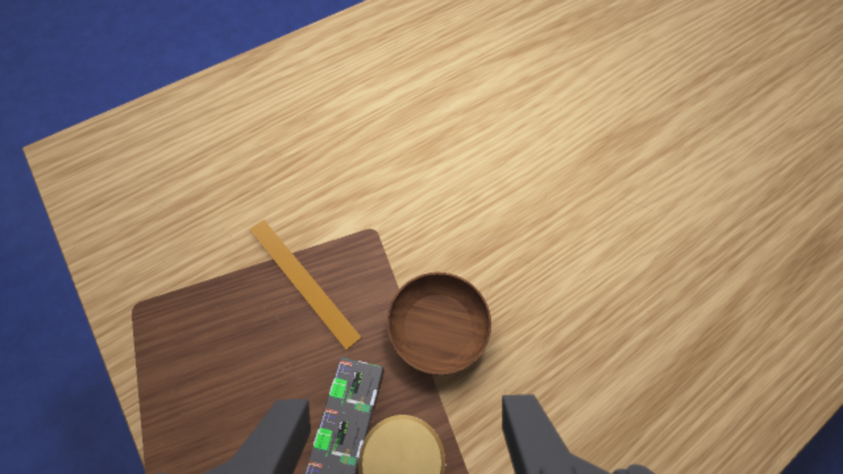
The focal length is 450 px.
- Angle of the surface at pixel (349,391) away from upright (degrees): 90
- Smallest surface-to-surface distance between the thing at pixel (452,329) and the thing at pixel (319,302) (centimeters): 4
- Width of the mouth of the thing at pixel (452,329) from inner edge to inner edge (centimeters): 11
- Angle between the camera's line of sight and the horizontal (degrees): 63
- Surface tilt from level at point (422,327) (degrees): 0
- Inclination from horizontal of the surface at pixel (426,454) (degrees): 0
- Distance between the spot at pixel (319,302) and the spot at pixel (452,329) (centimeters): 17
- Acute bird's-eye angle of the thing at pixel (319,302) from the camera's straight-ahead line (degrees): 43
